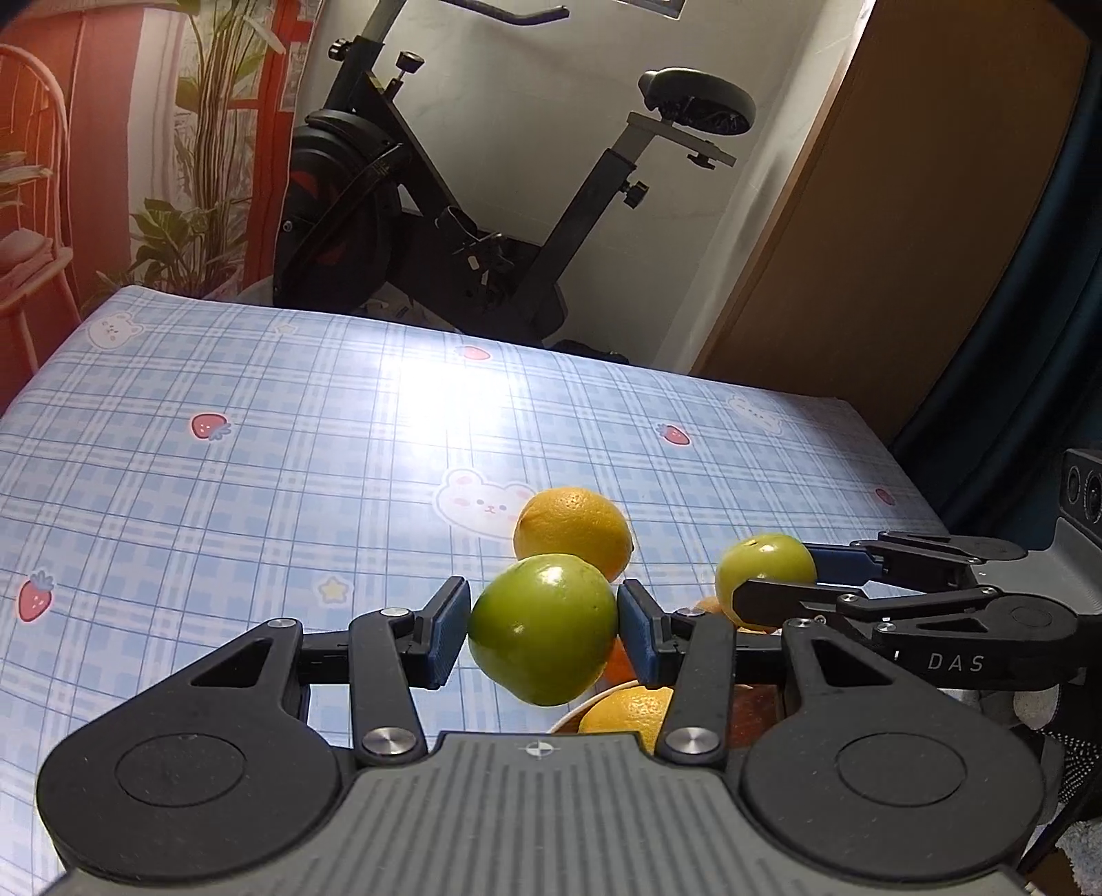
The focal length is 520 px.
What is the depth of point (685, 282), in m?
1.155
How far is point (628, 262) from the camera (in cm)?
118.4
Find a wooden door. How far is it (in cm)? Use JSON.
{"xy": [896, 207], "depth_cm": 44.2}
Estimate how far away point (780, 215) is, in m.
0.506
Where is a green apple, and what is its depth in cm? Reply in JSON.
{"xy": [545, 628], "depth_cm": 13.2}
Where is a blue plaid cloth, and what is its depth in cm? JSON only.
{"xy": [276, 449], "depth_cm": 28.2}
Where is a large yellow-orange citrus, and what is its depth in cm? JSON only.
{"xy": [574, 528], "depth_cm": 23.9}
